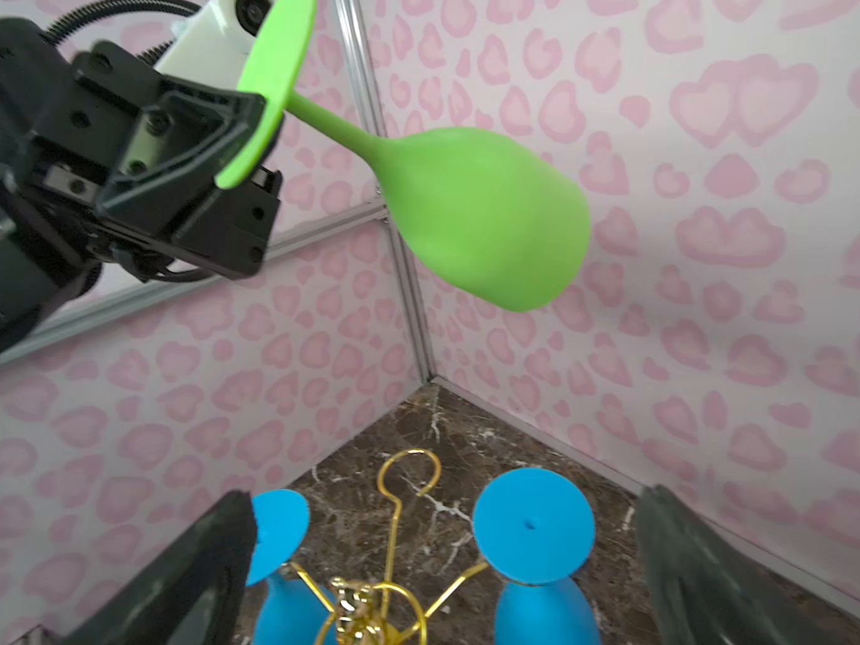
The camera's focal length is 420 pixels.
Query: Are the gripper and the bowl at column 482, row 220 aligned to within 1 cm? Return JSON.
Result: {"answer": false}
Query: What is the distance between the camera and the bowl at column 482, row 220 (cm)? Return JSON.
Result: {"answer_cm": 19.1}
